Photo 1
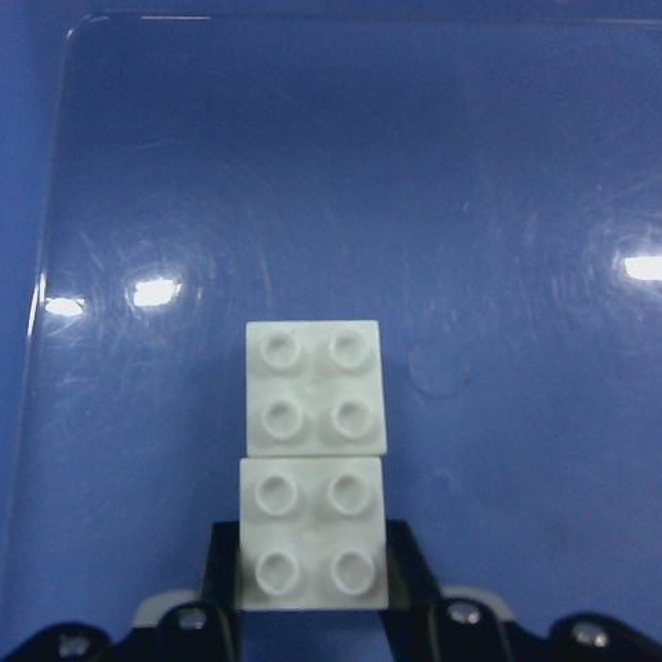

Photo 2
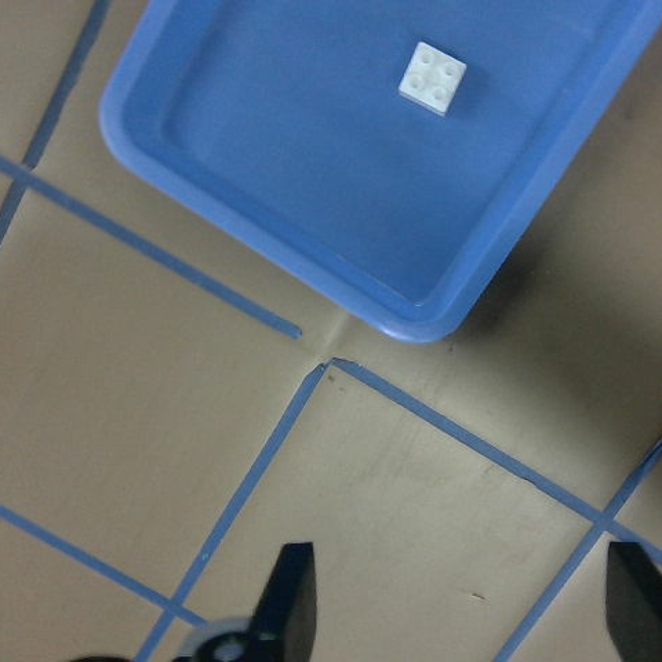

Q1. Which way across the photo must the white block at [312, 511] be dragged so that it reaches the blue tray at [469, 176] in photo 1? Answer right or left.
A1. right

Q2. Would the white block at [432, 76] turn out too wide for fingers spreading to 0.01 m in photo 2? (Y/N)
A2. Y

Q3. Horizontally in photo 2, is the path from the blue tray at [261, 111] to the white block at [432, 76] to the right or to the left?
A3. right

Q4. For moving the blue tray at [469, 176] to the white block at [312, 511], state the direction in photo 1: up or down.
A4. down

